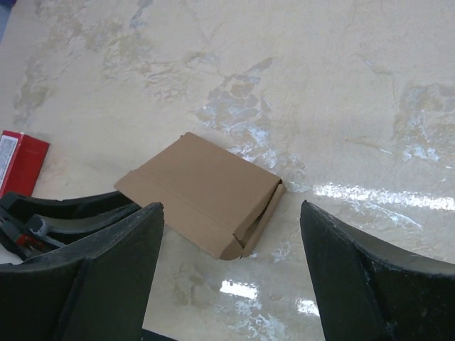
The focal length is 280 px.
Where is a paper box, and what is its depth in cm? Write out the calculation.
Location: (202, 186)
Endpoints: (145, 163), (265, 227)
Size in pixels = √((265 − 145)² + (227 − 163)²) = 136 px
True size ≈ 14.0 cm
Distance from the camera = focal length × true size / size in pixels = 280 × 14.0 / 136 = 28.8 cm
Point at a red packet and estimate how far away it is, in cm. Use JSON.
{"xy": [19, 163], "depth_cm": 40.9}
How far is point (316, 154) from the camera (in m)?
0.29
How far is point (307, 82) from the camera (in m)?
0.31
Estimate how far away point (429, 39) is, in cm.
27.9
